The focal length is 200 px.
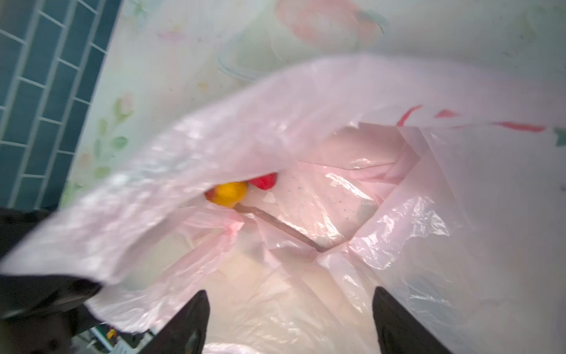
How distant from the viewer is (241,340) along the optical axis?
307 millimetres

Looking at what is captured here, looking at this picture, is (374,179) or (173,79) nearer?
(374,179)

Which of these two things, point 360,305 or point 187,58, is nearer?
point 360,305

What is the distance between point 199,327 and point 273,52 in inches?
14.13

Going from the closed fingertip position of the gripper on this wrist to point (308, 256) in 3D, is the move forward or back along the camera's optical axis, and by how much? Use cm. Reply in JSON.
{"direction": "forward", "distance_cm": 19.0}

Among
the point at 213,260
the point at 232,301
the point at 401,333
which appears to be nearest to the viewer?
the point at 401,333

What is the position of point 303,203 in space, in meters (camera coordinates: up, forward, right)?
(-0.026, 0.293, 0.023)

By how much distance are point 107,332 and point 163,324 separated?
0.35 m

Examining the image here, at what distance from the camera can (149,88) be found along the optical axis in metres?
0.41

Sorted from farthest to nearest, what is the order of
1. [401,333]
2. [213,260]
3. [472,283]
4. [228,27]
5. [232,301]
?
[228,27]
[232,301]
[472,283]
[213,260]
[401,333]

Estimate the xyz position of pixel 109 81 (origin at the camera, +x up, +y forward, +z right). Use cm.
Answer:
(21.6, 44.5, -39.9)

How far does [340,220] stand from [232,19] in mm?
379

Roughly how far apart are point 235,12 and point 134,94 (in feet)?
0.85

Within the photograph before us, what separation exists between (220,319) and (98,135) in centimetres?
45.4

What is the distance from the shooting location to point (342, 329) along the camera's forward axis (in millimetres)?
266

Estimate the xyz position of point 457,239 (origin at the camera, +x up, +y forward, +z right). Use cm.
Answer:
(-6.1, 23.6, 20.2)

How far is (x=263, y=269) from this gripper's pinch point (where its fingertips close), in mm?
223

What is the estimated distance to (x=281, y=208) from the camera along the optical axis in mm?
302

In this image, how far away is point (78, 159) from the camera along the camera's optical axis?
46.0 centimetres

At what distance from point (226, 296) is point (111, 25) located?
644 millimetres

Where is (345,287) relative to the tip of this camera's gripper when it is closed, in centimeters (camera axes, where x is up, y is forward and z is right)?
(-7.9, 17.2, 7.9)

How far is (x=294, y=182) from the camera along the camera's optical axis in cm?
29.8

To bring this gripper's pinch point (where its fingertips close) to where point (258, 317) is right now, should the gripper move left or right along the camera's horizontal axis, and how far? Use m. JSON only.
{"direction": "left", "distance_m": 0.043}

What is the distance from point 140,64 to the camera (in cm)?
42.0

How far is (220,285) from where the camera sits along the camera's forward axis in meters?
0.32

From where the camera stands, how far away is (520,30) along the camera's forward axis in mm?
232

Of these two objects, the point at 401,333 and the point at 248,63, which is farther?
the point at 248,63
